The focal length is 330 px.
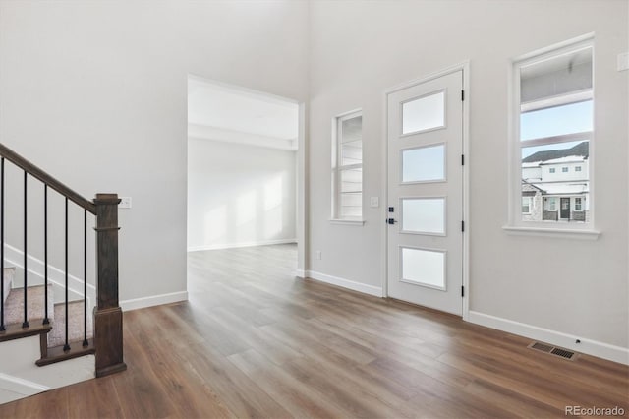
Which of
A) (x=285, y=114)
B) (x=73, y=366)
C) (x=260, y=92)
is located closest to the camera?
(x=73, y=366)

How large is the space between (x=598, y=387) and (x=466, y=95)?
2463 mm

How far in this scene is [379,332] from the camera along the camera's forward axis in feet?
9.25

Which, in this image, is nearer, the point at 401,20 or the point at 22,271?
the point at 22,271

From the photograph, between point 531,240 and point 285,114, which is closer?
point 531,240

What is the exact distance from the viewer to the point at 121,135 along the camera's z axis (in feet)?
11.3

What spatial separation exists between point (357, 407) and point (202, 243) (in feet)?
23.0

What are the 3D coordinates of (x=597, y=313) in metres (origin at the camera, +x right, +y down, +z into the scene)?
(2.06, 0.76, 2.40)

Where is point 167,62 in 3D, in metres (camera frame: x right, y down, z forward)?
(-1.65, -1.65, 3.69)

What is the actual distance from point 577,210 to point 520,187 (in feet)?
1.45

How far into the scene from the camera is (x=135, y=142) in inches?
138

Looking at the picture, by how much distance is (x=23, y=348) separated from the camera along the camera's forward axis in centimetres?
188

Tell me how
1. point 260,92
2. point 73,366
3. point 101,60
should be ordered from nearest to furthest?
point 73,366 → point 101,60 → point 260,92

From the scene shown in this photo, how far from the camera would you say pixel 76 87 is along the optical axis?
3.21 metres

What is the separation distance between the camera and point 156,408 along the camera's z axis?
177cm

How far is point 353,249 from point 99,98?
10.8 feet

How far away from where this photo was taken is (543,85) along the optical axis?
277 centimetres

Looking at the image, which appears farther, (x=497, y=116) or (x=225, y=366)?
(x=497, y=116)

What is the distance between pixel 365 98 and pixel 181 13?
236cm

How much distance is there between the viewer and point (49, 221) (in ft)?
10.1

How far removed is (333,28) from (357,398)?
4.50 meters

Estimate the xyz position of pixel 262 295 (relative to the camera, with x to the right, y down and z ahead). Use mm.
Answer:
(-623, 1038, 3971)

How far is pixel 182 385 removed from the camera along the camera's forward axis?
2.00 metres
